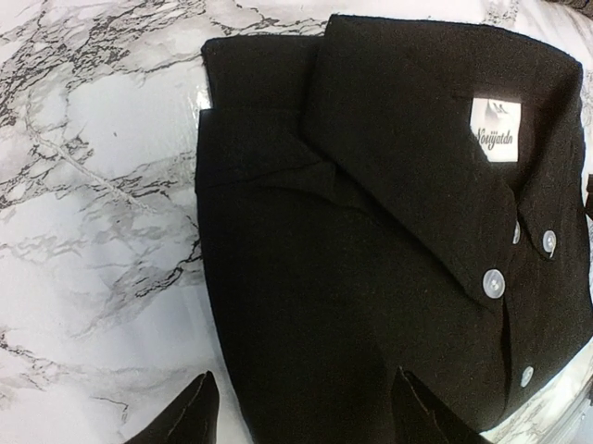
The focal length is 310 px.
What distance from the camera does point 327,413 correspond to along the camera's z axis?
0.381 ft

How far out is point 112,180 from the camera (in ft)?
0.328

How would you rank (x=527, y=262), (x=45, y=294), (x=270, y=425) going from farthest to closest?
(x=527, y=262)
(x=270, y=425)
(x=45, y=294)

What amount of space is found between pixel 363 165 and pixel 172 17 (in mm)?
100

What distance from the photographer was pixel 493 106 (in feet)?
0.356

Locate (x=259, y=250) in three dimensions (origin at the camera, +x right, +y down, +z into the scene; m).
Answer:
(-0.015, 0.008, 0.113)

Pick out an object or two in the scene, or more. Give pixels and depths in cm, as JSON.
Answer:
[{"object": "black shirt", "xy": [371, 259], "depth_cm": 11.5}, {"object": "bare table", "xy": [93, 185], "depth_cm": 9.8}]

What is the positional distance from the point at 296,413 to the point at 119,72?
0.512 ft

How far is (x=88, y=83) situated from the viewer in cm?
9.3

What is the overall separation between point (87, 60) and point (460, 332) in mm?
196

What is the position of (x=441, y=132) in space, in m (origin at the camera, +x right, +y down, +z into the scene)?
(0.054, -0.037, 0.109)

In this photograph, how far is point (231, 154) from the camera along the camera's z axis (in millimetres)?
110

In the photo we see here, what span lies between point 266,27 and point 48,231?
0.397ft

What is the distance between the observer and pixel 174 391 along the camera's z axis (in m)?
0.110

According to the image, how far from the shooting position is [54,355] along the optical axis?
0.093 metres

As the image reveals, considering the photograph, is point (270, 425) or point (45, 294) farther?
point (270, 425)

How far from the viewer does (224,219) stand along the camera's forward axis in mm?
112

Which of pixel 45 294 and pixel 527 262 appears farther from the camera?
pixel 527 262
